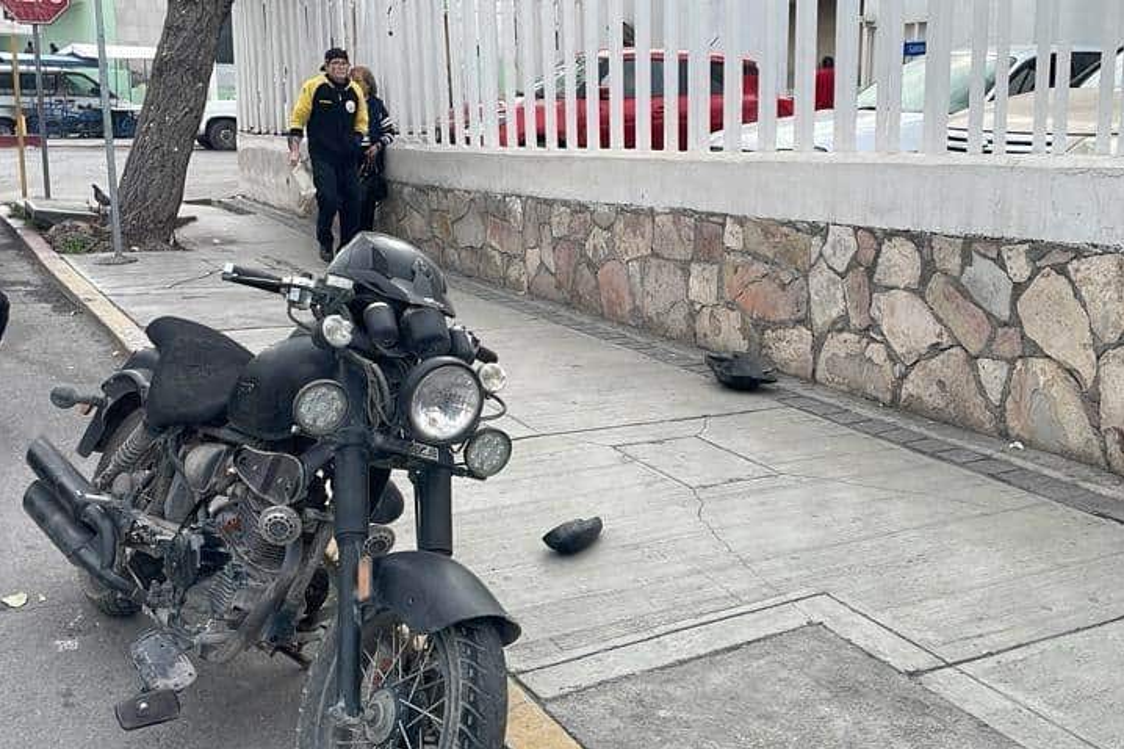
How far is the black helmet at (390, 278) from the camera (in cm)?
309.2
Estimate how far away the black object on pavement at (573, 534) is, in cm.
485.2
